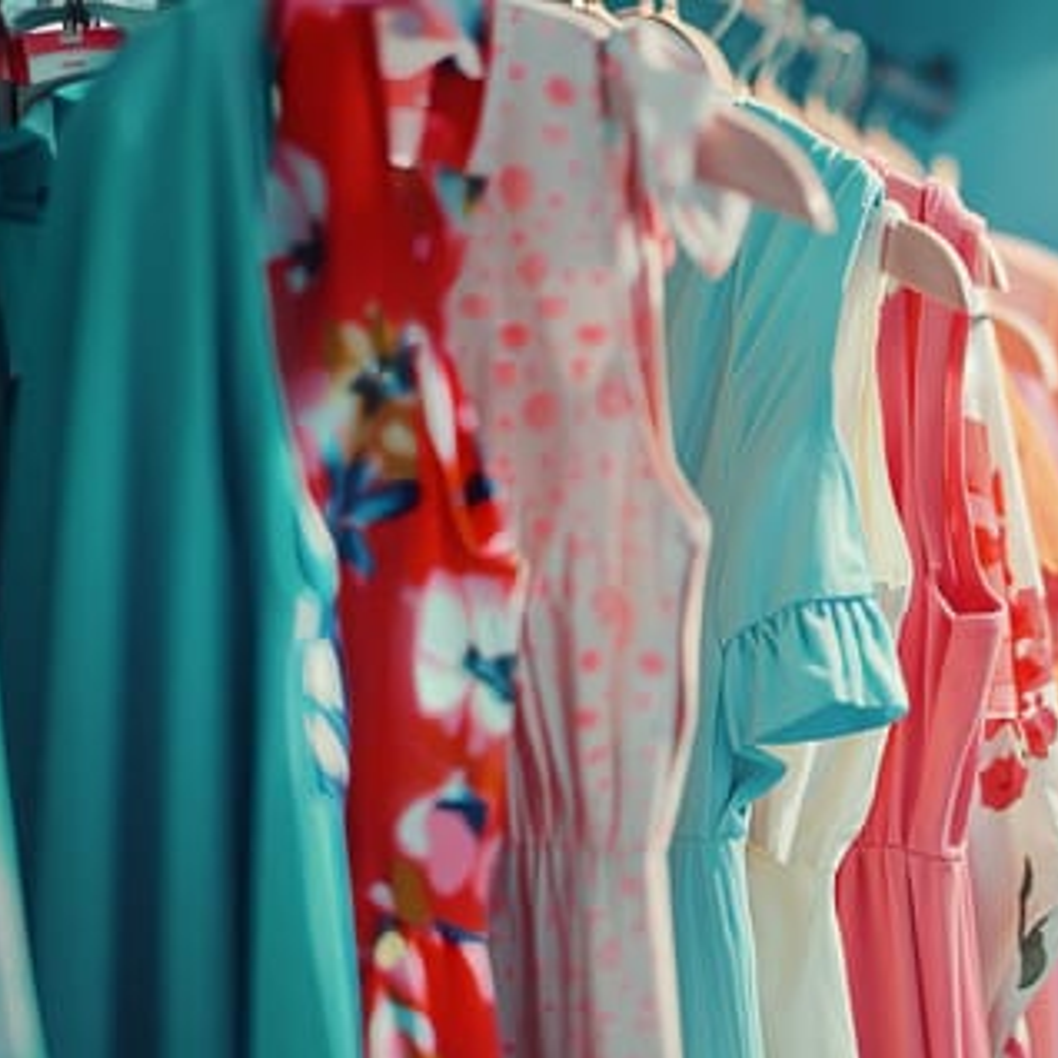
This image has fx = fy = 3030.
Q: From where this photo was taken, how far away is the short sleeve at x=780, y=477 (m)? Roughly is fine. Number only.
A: 1.7
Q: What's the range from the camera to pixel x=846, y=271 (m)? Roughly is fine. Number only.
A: 1.8
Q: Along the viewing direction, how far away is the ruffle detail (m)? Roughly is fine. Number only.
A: 1.7
